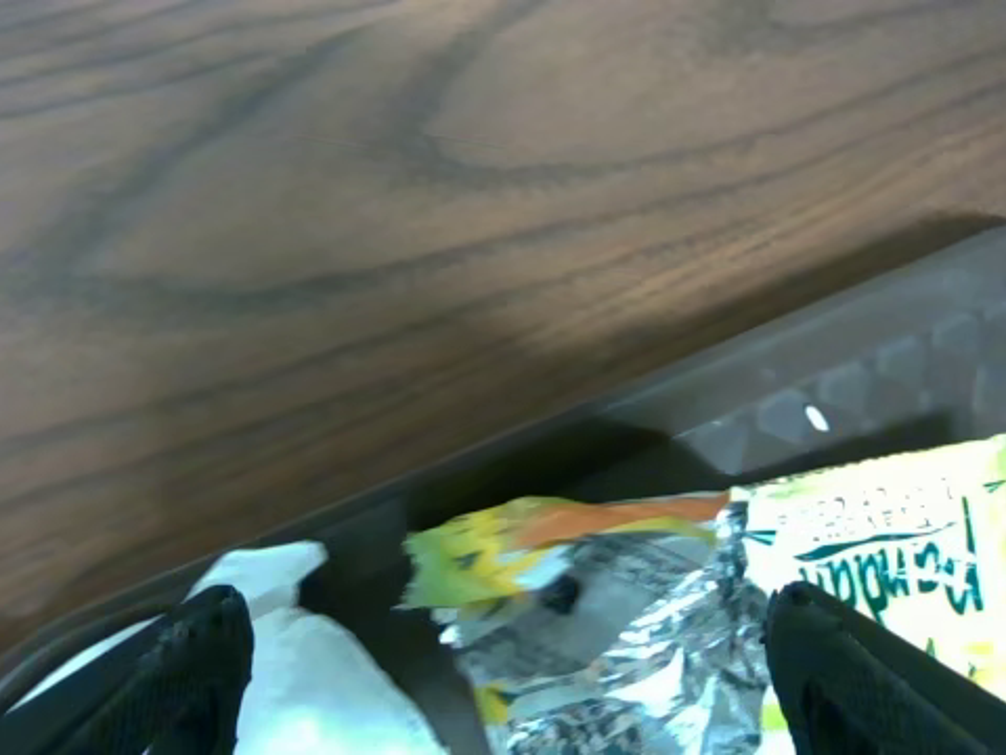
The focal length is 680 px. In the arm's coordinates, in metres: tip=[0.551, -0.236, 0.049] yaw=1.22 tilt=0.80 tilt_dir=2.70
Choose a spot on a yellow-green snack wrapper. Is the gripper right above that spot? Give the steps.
Yellow-green snack wrapper: at (929, 533)
Spot straight below the gripper: (492, 618)
Gap right in the image ~ 0.085 m
Gap up in the image ~ 0.016 m
Image right, in the arm's axes = (cos(yaw), sin(yaw)) = (cos(1.22), sin(1.22)) = (0.344, 0.939)
Image up, in the arm's axes = (-sin(yaw), cos(yaw)) = (-0.939, 0.344)
Move = gap right * image right + gap up * image up = 0.085 * (0.344, 0.939) + 0.016 * (-0.939, 0.344) = (0.014, 0.085) m
New position = tip + move = (0.551, -0.236) + (0.014, 0.085) = (0.565, -0.151) m
Distance to move = sqrt(0.014**2 + 0.085**2) = 0.086 m
Lined up (within 0.02 m)? 0.086 >= 0.02, so no
